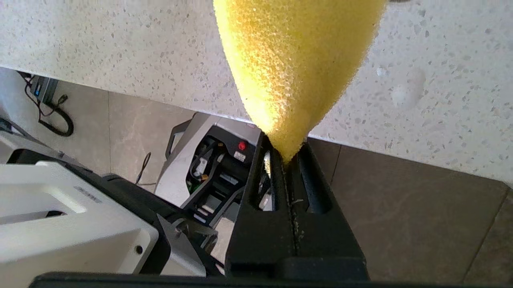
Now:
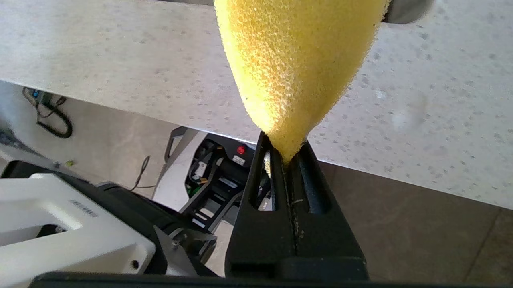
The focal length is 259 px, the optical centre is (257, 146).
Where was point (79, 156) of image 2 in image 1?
[81, 154]
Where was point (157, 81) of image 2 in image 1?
[162, 64]
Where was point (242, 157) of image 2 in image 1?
[243, 153]
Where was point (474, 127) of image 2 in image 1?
[471, 101]
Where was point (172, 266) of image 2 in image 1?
[176, 251]
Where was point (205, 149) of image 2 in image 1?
[206, 145]
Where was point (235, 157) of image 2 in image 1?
[235, 153]
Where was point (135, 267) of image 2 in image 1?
[139, 252]
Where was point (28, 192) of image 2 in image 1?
[34, 177]
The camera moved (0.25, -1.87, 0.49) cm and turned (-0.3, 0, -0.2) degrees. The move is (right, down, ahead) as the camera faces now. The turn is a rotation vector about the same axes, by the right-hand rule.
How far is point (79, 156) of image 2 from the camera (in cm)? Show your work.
Same point in image 1: (81, 154)
Lens distortion: small
Without the rotation = (81, 154) rotated by (0.3, 0, 0.2) degrees = (81, 152)
Shift in y = 152 − 156 = -4 px, too small to triangulate
Depth by eye ≈ 150.3 cm
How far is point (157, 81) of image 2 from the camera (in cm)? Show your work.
Same point in image 1: (162, 64)
Lens distortion: small
Without the rotation = (162, 64) rotated by (0.3, 0, 0.2) degrees = (162, 62)
Shift in y = 62 − 81 = -19 px
Pixels from centre = 62 − 146 = -84 px
Depth = (focal length × move down − pixels from centre × move ahead) ÷ shift = (259 × (-1.87) − (-84) × 0.49) ÷ (-19) = (-484.33 − (-41.16)) ÷ (-19) = -443.17 ÷ (-19) = 23.3 cm
